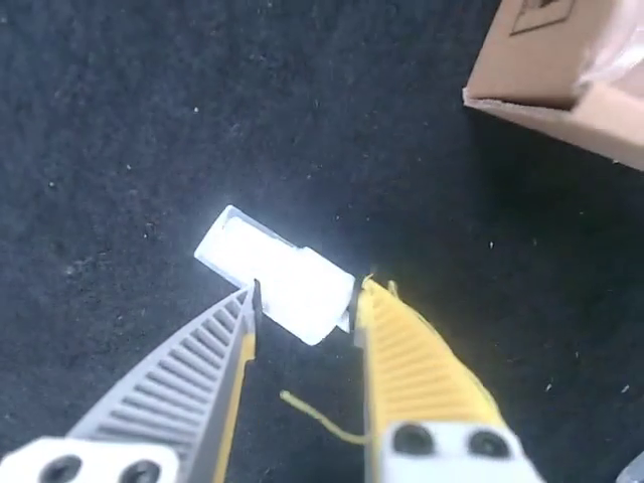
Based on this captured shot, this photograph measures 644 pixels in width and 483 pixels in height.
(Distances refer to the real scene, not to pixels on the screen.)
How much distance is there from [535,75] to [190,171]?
0.298 feet

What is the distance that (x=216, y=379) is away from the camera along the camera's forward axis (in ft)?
0.31

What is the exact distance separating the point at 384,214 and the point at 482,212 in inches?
1.18

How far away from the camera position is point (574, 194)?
0.459ft

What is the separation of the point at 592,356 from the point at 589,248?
0.130ft

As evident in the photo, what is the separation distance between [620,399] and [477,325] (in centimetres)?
6.3

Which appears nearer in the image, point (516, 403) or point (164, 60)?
point (164, 60)

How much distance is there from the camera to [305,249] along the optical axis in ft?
0.43

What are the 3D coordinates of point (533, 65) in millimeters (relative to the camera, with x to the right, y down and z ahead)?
(46, -35, 94)

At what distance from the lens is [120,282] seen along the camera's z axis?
0.464 feet

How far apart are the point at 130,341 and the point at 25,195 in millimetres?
54

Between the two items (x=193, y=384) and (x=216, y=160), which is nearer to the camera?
(x=193, y=384)

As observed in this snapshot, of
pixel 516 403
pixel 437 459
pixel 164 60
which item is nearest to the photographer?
pixel 437 459

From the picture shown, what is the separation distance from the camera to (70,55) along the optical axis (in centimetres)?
12.3

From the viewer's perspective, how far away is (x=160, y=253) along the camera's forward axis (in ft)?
0.46

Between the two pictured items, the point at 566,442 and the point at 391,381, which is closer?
the point at 391,381

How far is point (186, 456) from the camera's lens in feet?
0.25

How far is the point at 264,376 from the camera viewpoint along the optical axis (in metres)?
0.15

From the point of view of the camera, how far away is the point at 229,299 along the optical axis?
0.12 m

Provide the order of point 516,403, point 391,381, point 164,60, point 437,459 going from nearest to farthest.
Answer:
point 437,459, point 391,381, point 164,60, point 516,403

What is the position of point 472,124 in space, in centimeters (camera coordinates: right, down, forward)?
(4.7, -3.2, 13.3)

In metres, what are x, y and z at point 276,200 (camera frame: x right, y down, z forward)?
(-0.010, -0.011, 0.136)

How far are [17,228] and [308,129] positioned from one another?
0.09 m
